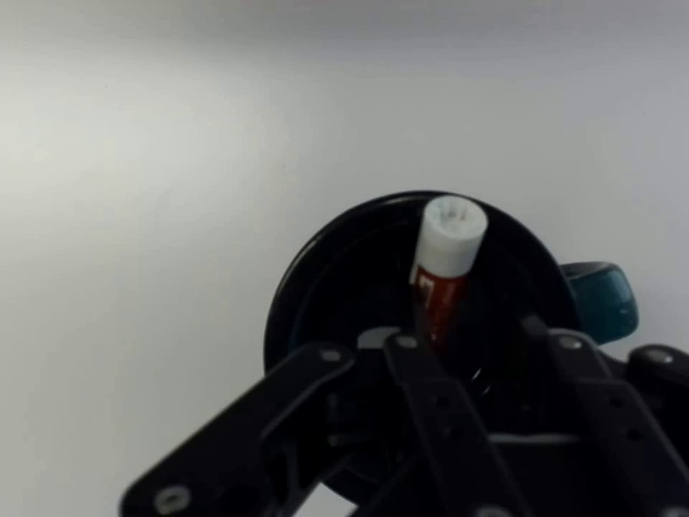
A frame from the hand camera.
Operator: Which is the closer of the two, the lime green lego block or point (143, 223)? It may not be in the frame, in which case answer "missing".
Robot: missing
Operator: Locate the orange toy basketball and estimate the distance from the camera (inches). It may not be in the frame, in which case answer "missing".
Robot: missing
